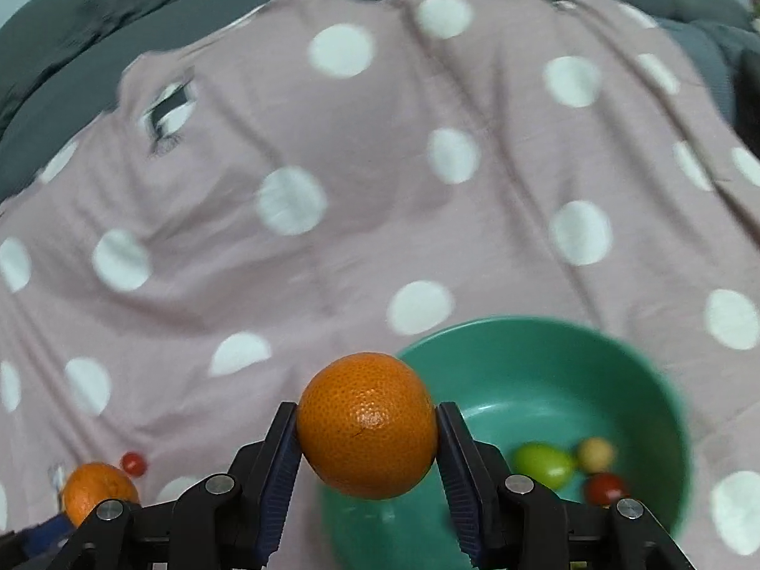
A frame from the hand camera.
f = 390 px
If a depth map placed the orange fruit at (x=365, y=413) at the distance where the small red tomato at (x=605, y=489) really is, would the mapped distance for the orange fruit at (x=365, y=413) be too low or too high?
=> too high
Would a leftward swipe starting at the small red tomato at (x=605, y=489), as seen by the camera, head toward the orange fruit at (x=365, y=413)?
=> yes
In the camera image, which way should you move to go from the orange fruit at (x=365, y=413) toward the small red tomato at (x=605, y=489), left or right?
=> right
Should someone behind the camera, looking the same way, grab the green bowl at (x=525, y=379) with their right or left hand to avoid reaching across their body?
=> right
